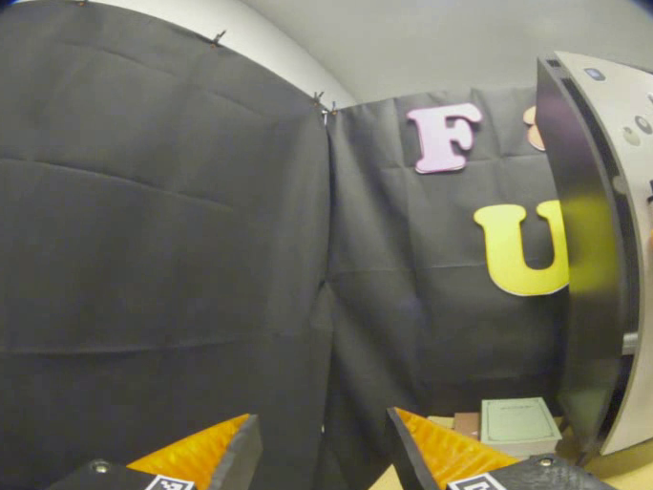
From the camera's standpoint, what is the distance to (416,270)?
1.007 m

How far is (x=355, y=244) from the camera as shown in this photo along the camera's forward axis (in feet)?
3.658

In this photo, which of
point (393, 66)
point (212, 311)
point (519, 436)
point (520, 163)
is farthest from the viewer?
point (393, 66)

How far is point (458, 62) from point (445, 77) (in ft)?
0.869

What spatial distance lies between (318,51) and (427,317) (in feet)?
8.427

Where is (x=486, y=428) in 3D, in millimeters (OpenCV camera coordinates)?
(371, 468, 507)

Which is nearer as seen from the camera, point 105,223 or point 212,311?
point 105,223

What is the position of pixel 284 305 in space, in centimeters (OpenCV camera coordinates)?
(-12.6, 20.7, 90.2)

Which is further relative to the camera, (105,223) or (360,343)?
(360,343)

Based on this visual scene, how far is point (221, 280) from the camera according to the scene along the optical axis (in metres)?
0.727

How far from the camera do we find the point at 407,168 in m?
1.137

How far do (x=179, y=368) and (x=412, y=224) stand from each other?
0.892m

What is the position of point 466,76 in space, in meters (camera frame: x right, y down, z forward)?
(1.270, -1.764, 2.178)

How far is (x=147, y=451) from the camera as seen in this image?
1.382 feet

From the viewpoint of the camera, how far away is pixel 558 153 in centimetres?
58.8

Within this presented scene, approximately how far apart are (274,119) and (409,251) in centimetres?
74.9

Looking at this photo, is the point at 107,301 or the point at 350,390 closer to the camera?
the point at 107,301

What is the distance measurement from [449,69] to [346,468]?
10.674ft

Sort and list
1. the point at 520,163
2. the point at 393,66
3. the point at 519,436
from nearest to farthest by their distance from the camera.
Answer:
1. the point at 519,436
2. the point at 520,163
3. the point at 393,66

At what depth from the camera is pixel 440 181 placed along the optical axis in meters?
1.062

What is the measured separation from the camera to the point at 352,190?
1194 millimetres

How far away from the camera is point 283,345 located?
85.4 centimetres

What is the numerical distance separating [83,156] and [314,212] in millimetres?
830
